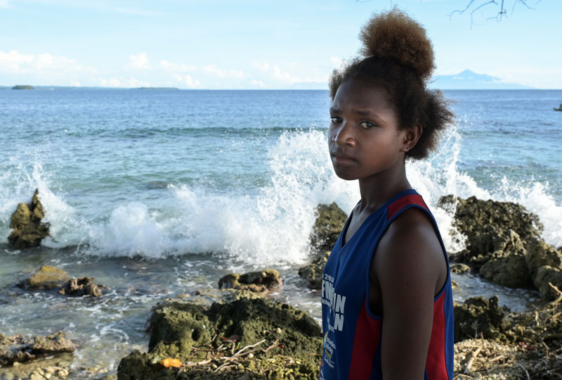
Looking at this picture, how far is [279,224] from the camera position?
10.4 m

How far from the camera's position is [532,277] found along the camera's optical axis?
7.11 metres

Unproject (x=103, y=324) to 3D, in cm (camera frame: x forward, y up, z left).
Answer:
(617, -164, 217)

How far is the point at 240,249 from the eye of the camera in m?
9.88

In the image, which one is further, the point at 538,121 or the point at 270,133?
the point at 538,121

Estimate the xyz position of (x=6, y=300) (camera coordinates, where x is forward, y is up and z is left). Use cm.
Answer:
(715, -156, 389)

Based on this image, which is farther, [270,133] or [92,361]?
[270,133]

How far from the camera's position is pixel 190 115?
4988cm

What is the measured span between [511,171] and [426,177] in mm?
7193

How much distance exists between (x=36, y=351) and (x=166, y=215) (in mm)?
7368

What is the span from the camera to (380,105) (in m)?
1.55

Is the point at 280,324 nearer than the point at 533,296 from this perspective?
Yes

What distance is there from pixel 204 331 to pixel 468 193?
10914 millimetres

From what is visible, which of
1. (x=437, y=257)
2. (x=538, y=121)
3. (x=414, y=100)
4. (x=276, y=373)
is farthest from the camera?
(x=538, y=121)

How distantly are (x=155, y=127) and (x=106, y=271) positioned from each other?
27103 mm

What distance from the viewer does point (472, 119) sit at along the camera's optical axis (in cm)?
4241

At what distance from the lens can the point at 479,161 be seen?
2033cm

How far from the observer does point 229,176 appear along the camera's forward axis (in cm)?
1773

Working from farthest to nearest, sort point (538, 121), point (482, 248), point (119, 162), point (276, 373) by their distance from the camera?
point (538, 121) → point (119, 162) → point (482, 248) → point (276, 373)

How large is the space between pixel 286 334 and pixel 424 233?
8.31ft

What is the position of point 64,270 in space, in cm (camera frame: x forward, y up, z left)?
(895, -143, 383)

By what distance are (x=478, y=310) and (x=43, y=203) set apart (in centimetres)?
1062

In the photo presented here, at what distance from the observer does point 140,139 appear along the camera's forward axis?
28.1m
